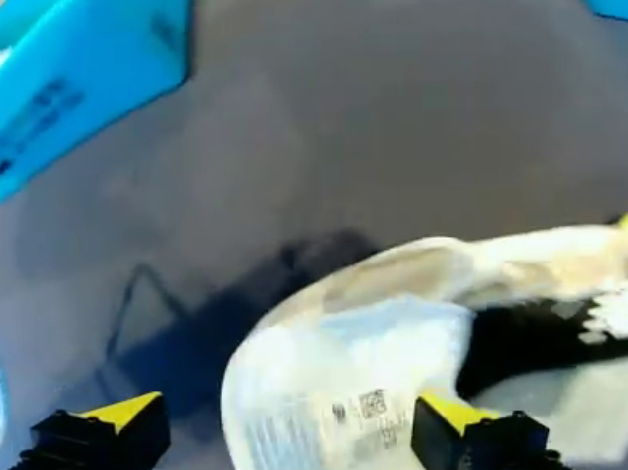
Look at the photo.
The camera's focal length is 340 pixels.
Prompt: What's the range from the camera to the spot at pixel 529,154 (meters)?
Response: 0.195m.

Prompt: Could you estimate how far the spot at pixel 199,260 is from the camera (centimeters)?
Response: 23.7cm.

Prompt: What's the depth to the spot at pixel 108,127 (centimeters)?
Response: 29.0cm.

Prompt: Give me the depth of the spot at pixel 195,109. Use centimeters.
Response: 26.3cm.

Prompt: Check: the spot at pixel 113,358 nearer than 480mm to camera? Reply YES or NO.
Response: YES.

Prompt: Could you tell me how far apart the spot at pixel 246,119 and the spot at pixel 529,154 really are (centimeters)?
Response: 20.7cm.

